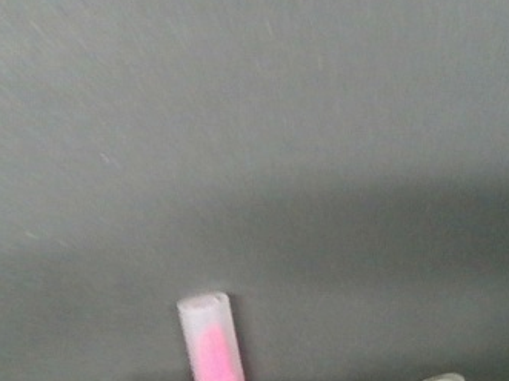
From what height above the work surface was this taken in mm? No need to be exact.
183
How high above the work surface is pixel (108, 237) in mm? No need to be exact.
0
